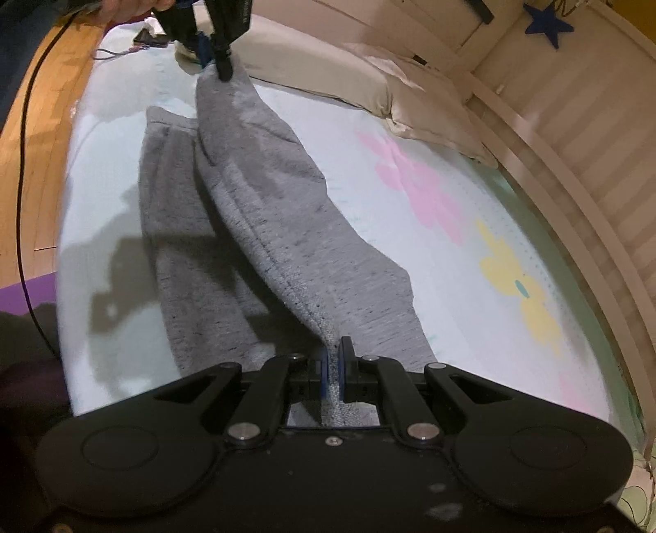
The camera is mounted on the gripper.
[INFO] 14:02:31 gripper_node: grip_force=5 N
Prompt: Checking: how far is pixel (418, 176) from my camera right now in mm? Roughly is fine. Return JSON.
Response: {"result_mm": 556}

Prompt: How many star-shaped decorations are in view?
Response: There is one star-shaped decoration.

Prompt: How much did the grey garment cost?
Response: The photo can't tell us what it cost.

Prompt: Pixel (318, 156) — depth in mm? Roughly is fine. Return JSON.
Response: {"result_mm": 412}

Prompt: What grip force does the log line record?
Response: 5 N

Prompt: Please compute the straight-line distance between the spot seen at (574, 172) and the bed sheet seen at (403, 171). I need it in mm. Roughly is fine. Return JSON.
Response: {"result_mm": 873}

Prompt: Which is at less depth: the spot seen at (574, 172) or the bed sheet seen at (403, 171)? Return JSON.
Response: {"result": "bed sheet"}

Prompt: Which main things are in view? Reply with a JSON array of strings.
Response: ["grey garment", "bed", "bed sheet", "pillow", "black gripper", "blue star decoration", "black cable", "wooden floor"]

